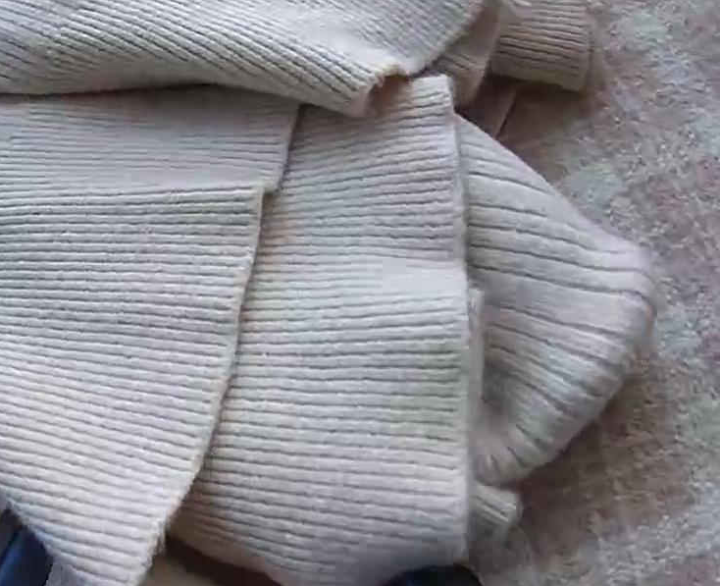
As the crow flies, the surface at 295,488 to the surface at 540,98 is 123 millimeters.
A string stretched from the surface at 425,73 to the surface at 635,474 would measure 95 millimeters.
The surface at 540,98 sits 159 millimeters from the camera.
